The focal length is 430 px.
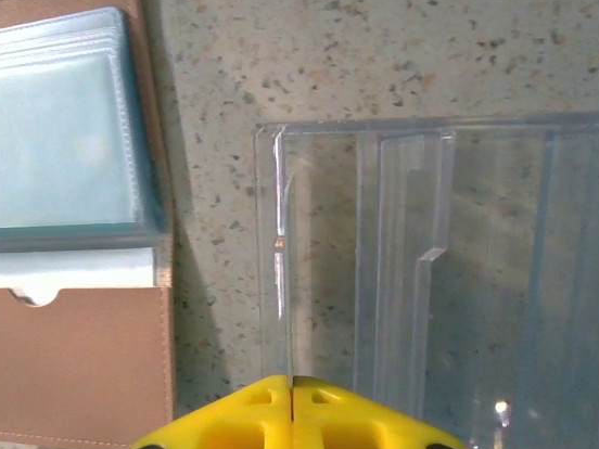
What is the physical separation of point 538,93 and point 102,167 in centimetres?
12.9

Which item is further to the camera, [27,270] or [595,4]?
[27,270]

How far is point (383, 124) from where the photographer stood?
0.127 metres

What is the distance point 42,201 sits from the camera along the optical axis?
0.453 ft

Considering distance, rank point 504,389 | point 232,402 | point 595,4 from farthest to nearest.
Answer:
point 504,389 > point 595,4 > point 232,402

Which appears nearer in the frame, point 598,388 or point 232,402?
point 232,402

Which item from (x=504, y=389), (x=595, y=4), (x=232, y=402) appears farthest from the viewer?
(x=504, y=389)

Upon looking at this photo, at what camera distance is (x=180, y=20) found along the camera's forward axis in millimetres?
133

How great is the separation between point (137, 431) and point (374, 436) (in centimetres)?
10.7

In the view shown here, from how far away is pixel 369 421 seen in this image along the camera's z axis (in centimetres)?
6.9

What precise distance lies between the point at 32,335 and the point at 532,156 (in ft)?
0.576

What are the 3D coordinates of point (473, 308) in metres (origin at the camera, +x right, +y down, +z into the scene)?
(0.054, 0.026, 0.131)

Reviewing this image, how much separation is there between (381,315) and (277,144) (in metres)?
0.064

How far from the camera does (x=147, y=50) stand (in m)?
0.134

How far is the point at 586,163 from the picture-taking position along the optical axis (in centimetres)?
11.8

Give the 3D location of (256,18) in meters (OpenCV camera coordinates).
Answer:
(-0.013, -0.061, 0.129)

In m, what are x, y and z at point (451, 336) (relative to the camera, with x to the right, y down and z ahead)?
(0.048, 0.036, 0.134)

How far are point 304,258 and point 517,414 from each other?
84 mm

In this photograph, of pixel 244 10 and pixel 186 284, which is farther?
pixel 186 284

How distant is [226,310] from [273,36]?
0.298ft

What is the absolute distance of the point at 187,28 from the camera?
13.3 centimetres

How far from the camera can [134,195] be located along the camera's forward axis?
13.2cm

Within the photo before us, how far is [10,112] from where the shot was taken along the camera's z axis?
0.135m
